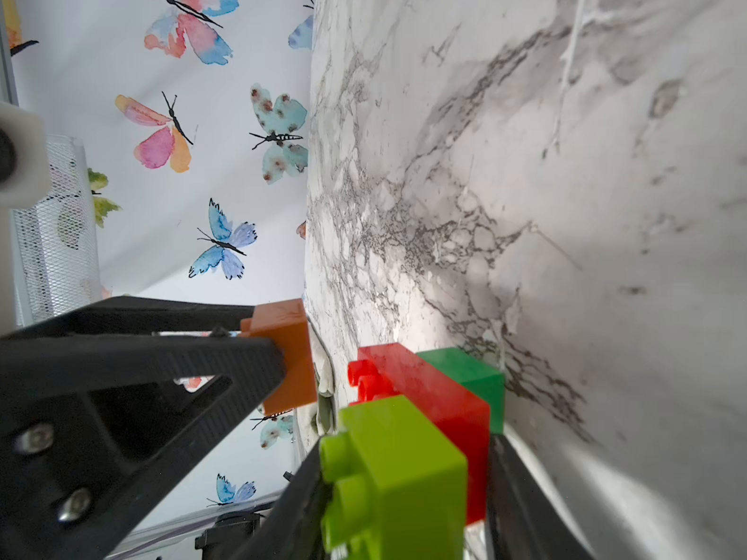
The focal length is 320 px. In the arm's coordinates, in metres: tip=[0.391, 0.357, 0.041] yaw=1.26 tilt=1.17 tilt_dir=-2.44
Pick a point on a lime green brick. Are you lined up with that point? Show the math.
Lime green brick: at (396, 470)
Going straight down, the gripper lands at: (489, 435)
Gap right in the image ≈ 0.028 m, after correcting for the viewing angle (in raw pixels, the point is left of the landing spot)
Gap up in the image ≈ 0.013 m, after correcting for the viewing angle (in raw pixels, the point is below the landing spot)
Image right, in the arm's axes = (cos(yaw), sin(yaw)) = (cos(1.26), sin(1.26)) = (0.306, 0.952)
Image up, in the arm's axes = (-sin(yaw), cos(yaw)) = (-0.952, 0.306)
Move = gap right × image right + gap up × image up = 0.028 × (0.306, 0.952) + 0.013 × (-0.952, 0.306) = (-0.004, 0.031) m
Goal = tip + move = (0.391, 0.357) + (-0.004, 0.031) = (0.387, 0.388) m
Length of the move = √((-0.004)² + 0.031²) = 0.031 m
Lined up (within 0.02 m)? 0.031 ≥ 0.02, so no
